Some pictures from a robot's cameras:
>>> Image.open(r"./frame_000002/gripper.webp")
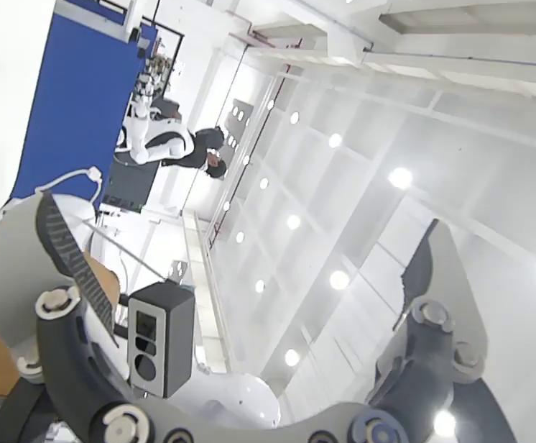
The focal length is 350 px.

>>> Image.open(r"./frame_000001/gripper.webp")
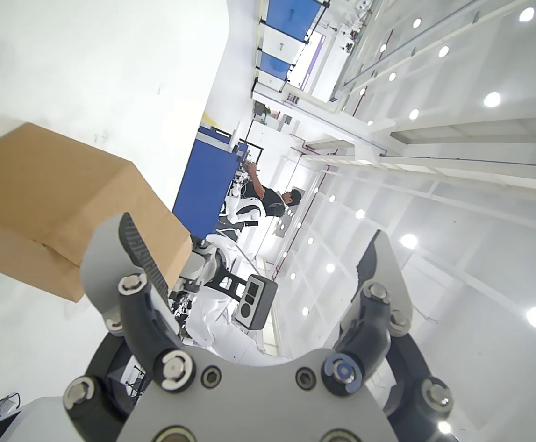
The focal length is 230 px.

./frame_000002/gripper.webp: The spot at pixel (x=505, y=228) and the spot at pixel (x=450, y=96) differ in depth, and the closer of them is the spot at pixel (x=505, y=228).
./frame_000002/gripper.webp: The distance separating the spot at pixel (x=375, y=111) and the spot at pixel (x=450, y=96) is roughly 1.8 m.
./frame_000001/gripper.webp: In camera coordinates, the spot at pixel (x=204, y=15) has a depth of 0.4 m.
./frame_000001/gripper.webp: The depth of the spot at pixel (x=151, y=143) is 0.4 m.
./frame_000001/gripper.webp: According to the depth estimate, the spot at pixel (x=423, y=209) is 8.1 m from the camera.
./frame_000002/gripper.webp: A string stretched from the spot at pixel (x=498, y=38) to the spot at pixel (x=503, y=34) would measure 0.1 m.
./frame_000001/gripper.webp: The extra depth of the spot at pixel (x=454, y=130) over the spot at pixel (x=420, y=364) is 6.3 m.
